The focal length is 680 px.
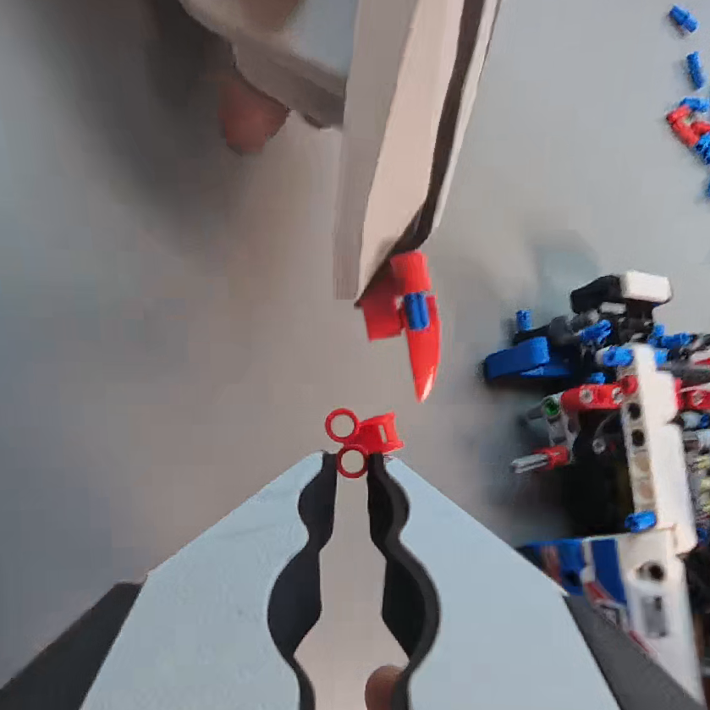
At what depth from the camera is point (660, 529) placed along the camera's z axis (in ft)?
0.625

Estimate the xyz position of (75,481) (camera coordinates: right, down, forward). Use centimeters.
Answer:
(-6.3, 3.0, 15.2)

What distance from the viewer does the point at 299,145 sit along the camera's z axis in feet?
0.711

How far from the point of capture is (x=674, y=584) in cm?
18.5

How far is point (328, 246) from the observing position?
0.696 ft

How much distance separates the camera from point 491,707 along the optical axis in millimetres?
69

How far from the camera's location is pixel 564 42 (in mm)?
309

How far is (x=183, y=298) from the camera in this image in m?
0.181

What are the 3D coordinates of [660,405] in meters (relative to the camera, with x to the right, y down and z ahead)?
(0.090, 0.017, 0.203)

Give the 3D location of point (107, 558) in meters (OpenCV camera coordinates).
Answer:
(-0.057, 0.048, 0.150)

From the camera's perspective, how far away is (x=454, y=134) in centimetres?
16.9

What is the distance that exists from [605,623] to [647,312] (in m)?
0.208

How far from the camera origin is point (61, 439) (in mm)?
153
